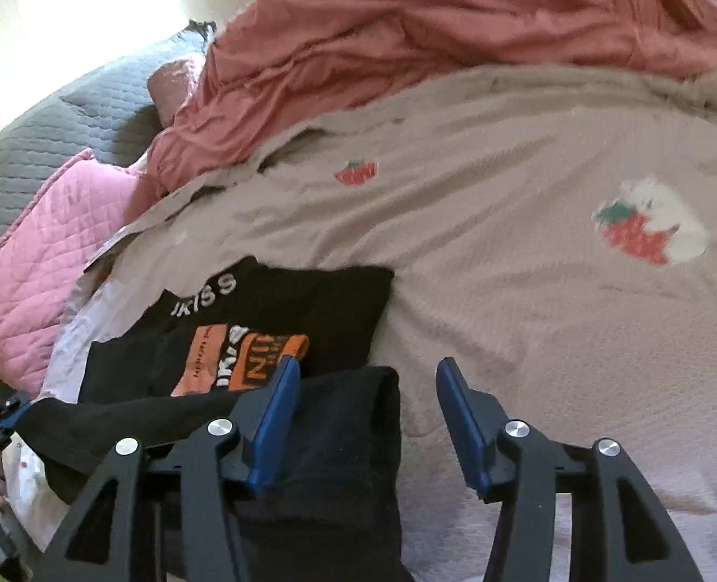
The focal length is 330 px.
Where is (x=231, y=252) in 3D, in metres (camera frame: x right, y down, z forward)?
(-0.152, -0.045, 0.370)

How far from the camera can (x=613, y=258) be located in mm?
166

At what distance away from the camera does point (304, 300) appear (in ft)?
0.799

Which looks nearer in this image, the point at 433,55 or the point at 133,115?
the point at 433,55

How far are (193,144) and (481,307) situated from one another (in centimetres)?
60.9

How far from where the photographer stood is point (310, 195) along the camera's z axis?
1.193 feet

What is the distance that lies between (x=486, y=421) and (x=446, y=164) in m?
0.277

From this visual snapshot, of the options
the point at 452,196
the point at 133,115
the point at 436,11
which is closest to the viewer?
the point at 452,196

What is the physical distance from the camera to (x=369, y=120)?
17.13 inches

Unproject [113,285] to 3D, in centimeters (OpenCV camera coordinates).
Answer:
(-45.8, -0.7, 48.9)

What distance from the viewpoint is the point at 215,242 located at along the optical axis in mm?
406

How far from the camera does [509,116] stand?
1.030 feet

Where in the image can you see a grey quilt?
(22,156)

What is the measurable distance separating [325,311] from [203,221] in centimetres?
35.3

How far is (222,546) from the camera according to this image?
42 millimetres

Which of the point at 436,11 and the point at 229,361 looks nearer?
the point at 229,361

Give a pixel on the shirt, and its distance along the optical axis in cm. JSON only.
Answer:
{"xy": [316, 306], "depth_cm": 23.2}

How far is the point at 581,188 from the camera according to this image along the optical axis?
8.40 inches

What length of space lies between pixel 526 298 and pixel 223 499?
0.188m
